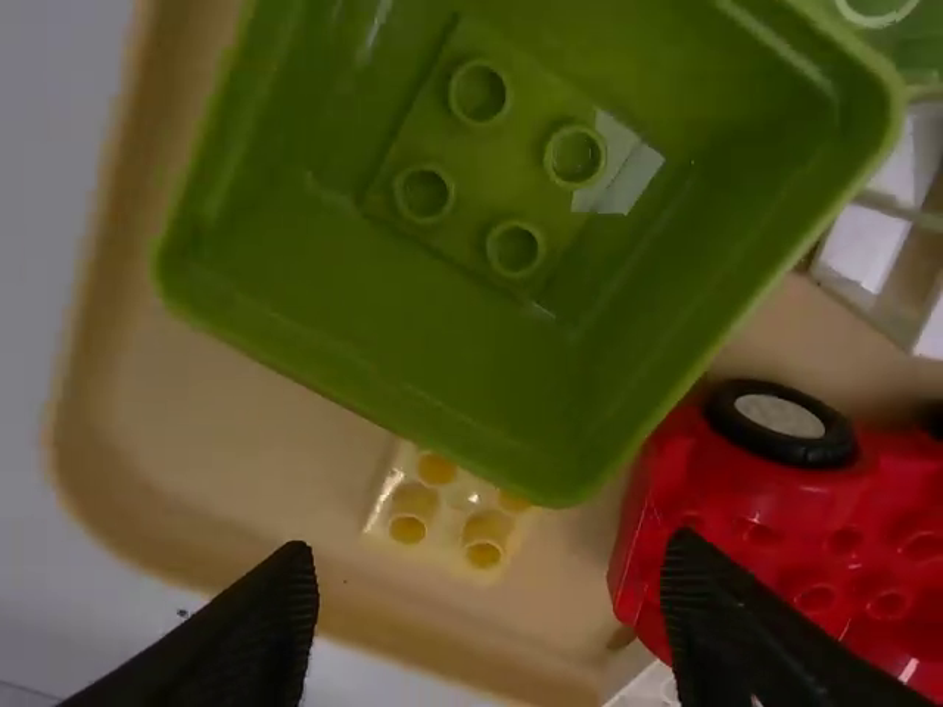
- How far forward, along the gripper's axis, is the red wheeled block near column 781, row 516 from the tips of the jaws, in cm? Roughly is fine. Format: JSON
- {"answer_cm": 2}
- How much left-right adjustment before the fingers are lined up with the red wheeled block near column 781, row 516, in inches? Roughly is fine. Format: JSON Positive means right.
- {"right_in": 2}
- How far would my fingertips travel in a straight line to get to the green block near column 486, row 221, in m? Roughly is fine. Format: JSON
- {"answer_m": 0.06}
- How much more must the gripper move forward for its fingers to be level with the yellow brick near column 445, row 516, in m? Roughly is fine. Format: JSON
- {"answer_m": 0.04}
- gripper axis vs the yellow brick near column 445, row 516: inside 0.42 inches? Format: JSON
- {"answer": false}
